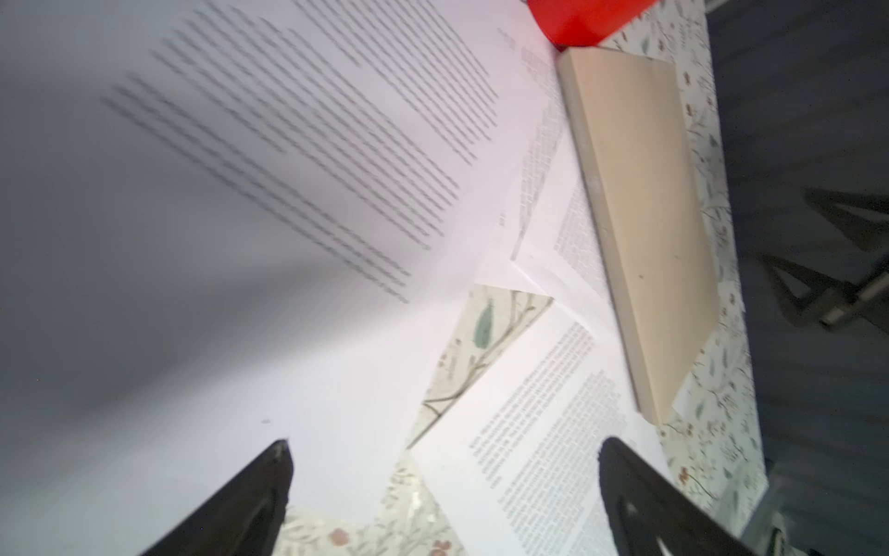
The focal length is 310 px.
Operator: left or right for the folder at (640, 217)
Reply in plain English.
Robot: Relative to my fingers, the folder at (640, 217) is on my right.
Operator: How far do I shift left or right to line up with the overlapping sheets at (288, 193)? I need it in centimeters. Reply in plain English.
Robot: To be in line with the overlapping sheets at (288, 193), the fingertips should slide 7.1 cm to the left.
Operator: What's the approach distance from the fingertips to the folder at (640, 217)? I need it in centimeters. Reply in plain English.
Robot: The forward distance from the fingertips along the gripper's pointing direction to the folder at (640, 217) is 22.6 cm.
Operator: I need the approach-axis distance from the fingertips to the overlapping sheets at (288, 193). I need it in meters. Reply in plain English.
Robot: To be level with the overlapping sheets at (288, 193), the gripper must still advance 0.085 m.
